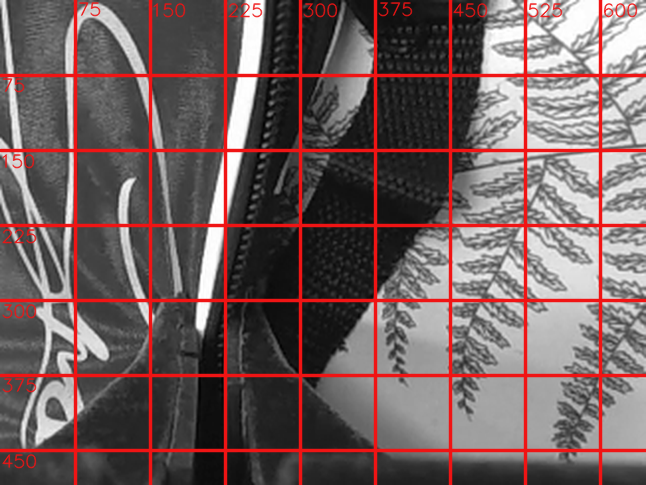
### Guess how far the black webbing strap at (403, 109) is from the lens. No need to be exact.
135 mm

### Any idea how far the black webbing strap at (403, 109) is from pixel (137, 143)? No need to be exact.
61 mm

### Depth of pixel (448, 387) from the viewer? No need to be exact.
140 mm

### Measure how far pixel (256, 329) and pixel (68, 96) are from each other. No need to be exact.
85 mm

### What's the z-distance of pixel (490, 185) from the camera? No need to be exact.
133 mm

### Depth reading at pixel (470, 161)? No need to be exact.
134 mm

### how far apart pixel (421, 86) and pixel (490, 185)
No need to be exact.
20 mm

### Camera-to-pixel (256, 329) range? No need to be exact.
124 mm

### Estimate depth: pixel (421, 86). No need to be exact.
133 mm

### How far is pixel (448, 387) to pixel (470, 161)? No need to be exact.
39 mm

